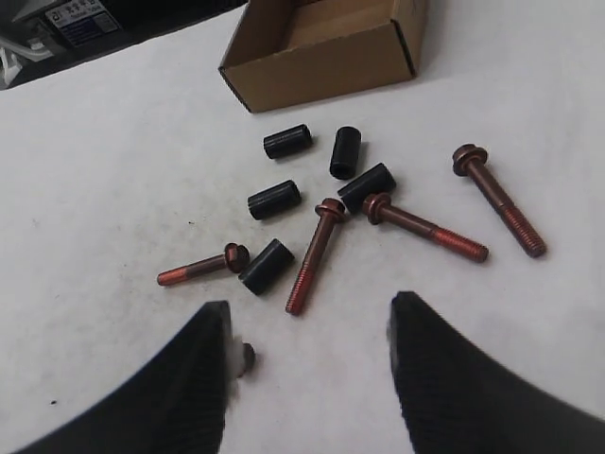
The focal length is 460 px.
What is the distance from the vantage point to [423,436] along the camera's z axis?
0.102m

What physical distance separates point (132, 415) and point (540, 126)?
25.9 centimetres

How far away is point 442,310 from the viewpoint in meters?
0.228

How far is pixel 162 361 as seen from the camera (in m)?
0.094

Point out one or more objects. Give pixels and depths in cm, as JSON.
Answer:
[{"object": "bench", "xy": [95, 189], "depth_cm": 44.3}, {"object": "box", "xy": [321, 66], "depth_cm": 34.3}]

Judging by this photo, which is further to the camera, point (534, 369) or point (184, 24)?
point (184, 24)

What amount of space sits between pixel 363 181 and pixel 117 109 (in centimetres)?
36.0

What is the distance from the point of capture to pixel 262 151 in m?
0.363

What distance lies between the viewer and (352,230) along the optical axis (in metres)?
0.280

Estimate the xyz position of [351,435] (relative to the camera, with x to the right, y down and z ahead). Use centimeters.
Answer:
(2.0, 10.3, 21.3)

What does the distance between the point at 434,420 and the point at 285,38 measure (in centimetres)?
40.9

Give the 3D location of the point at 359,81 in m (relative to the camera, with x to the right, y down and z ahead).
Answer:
(0.040, -0.093, 0.346)

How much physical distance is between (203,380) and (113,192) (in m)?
0.364

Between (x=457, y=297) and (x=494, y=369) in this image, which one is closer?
(x=494, y=369)

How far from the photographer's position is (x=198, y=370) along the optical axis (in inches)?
3.76

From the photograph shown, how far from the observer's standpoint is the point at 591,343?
0.192m

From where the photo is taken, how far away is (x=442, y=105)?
12.10 inches

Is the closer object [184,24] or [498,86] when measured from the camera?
[498,86]
